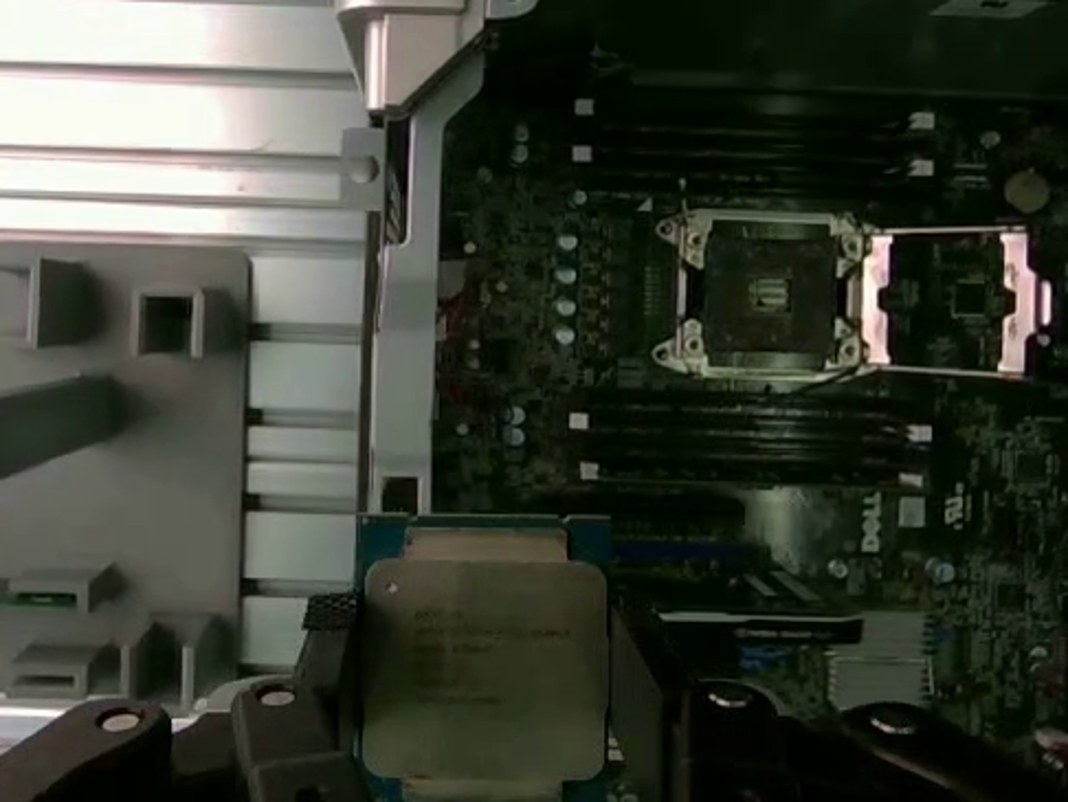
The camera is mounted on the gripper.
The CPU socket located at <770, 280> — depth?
38.6 cm

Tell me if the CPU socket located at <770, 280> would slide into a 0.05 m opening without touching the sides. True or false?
false

